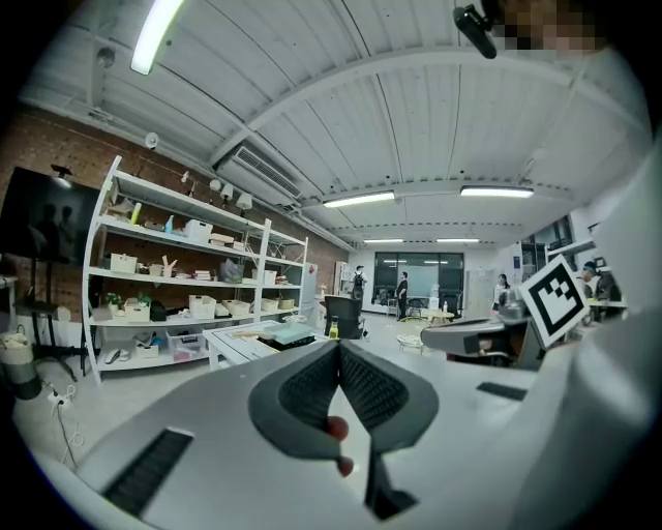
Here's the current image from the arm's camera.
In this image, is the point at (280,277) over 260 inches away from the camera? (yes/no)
No
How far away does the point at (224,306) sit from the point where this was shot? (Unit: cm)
Approximately 189.6 centimetres.
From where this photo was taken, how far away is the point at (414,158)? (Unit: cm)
Looks like 180.7 centimetres.
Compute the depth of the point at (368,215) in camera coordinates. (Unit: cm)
Close to 384.8 centimetres.
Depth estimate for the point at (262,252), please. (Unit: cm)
It's about 218.2 centimetres away.
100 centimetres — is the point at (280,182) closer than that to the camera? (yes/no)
No
